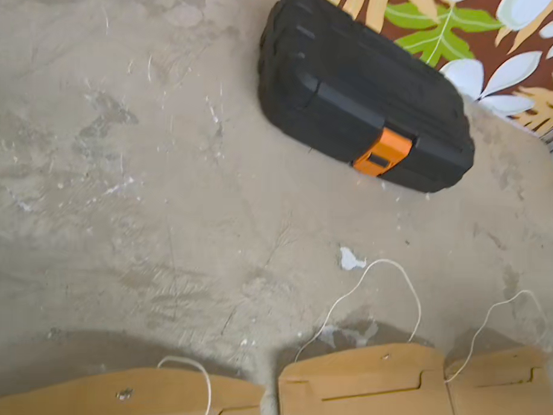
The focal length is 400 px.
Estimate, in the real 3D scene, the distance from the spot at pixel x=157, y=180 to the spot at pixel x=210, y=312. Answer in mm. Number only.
91

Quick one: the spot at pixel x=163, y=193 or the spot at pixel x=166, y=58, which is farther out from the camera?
spot at pixel x=166, y=58

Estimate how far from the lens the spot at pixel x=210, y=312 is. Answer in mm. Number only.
267

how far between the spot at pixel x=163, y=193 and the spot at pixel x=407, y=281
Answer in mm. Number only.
226

